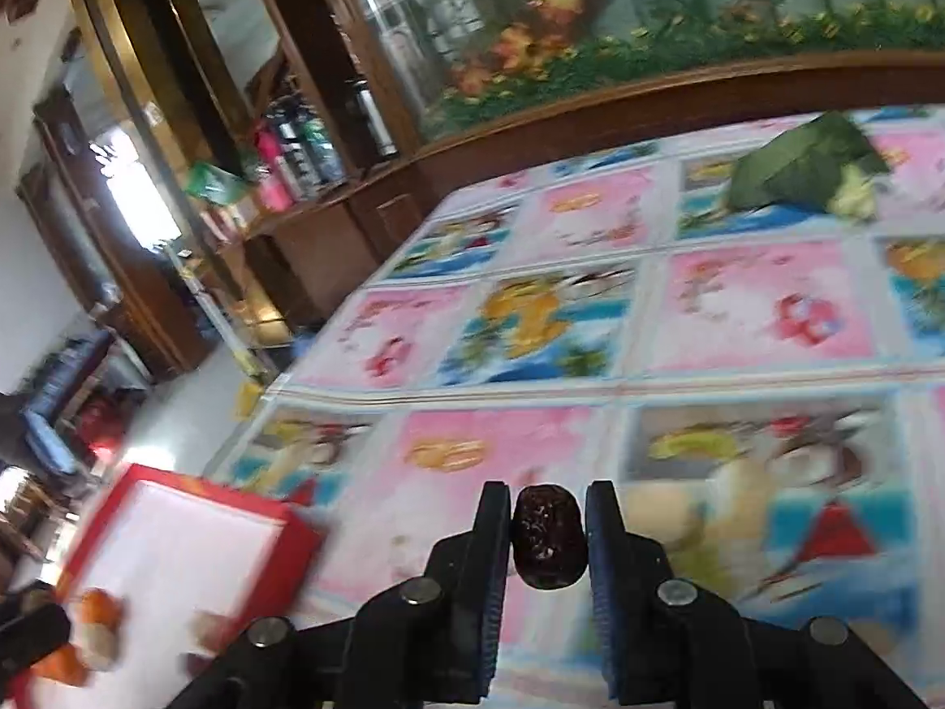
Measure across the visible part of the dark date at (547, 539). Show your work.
Real size ~ 2.5 cm
Edge pixels: (538, 485), (556, 588)
Size in pixels = sqrt((556 - 538)**2 + (588 - 485)**2) = 105 px
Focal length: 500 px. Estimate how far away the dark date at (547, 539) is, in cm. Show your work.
Depth = focal length * real size / size in pixels = 500 * 2.5 / 105 = 11.9 cm
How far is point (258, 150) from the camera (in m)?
1.635
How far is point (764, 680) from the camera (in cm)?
6.3
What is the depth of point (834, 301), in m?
0.245
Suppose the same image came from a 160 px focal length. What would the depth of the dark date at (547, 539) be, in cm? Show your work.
Depth = focal length * real size / size in pixels = 160 * 2.5 / 105 = 3.8 cm
